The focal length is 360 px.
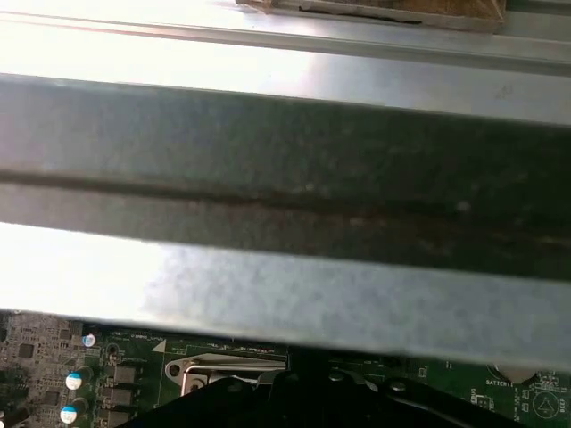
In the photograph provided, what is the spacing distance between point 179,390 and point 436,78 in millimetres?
223

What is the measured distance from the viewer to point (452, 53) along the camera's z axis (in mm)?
212

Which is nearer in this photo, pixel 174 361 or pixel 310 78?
pixel 174 361

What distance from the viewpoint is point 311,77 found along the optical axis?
212 mm

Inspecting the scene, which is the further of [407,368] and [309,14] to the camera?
[309,14]

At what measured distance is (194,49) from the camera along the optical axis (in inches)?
8.45

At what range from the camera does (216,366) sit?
0.551 feet

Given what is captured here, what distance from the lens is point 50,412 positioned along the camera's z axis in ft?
0.56

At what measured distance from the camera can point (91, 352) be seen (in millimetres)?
172

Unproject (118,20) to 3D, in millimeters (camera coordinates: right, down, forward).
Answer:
(-102, -123, 217)

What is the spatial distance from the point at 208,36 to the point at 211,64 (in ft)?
0.06

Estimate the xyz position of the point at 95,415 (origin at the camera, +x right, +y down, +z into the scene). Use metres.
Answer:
(-0.091, 0.095, 0.169)

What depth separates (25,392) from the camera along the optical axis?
0.558ft

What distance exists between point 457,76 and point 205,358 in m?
0.21

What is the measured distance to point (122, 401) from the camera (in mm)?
163

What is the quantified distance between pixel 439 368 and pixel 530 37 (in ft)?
0.66
